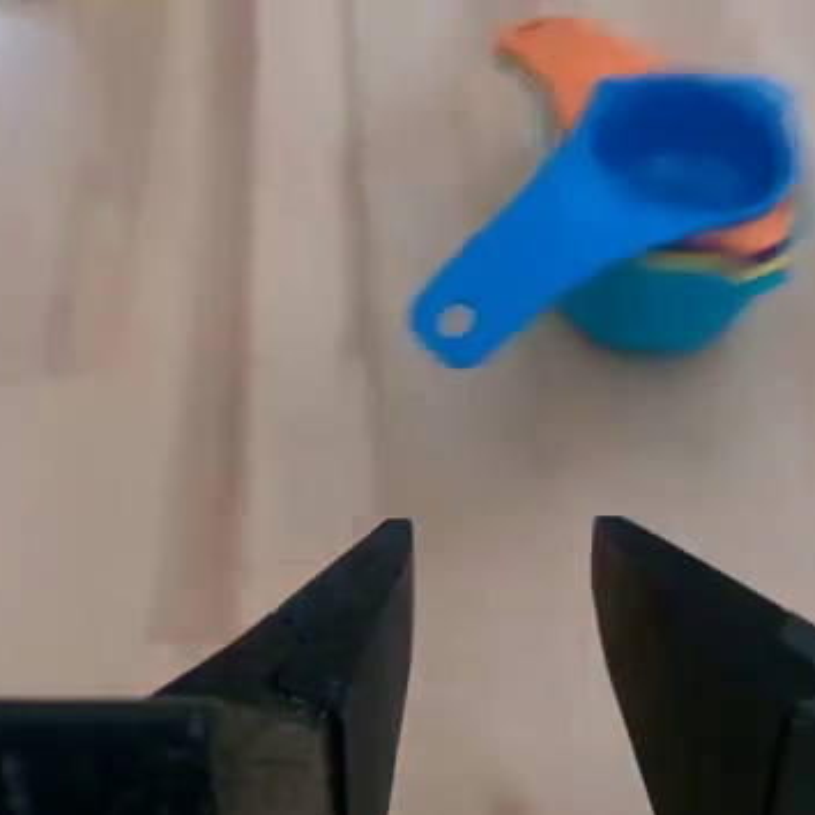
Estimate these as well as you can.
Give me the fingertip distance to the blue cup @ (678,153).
19.3 cm
